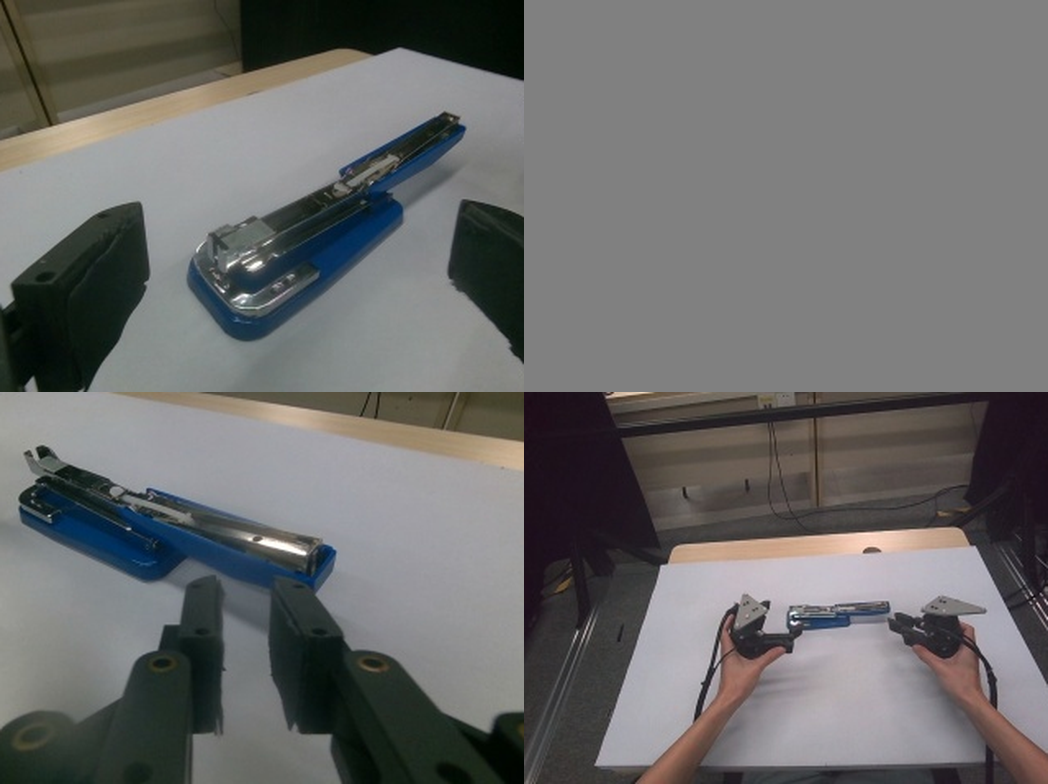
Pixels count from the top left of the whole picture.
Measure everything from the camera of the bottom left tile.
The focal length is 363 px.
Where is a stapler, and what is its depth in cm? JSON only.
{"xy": [178, 539], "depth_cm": 17.8}
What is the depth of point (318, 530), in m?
0.217
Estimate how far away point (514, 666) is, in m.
0.143
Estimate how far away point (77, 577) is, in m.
0.205
